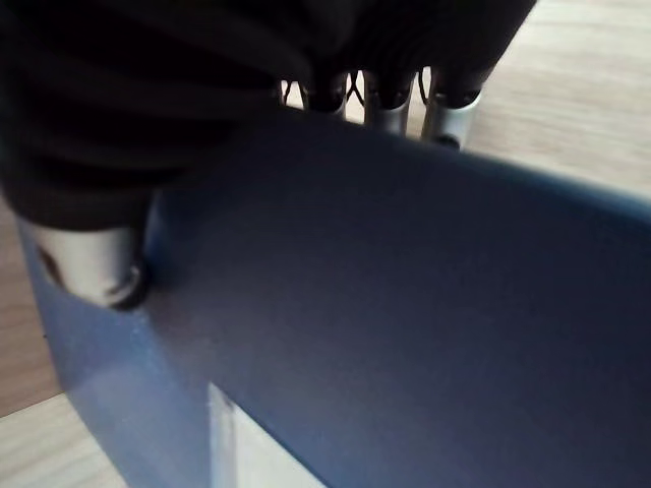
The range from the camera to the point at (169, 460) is 16.3 centimeters.
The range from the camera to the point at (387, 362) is 6.6 centimeters.
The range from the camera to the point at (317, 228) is 6.7 centimeters.
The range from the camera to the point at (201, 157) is 8.0 centimeters.
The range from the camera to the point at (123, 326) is 13.4 centimeters.
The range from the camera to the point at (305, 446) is 8.7 centimeters.
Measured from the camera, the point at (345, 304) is 6.8 centimeters away.
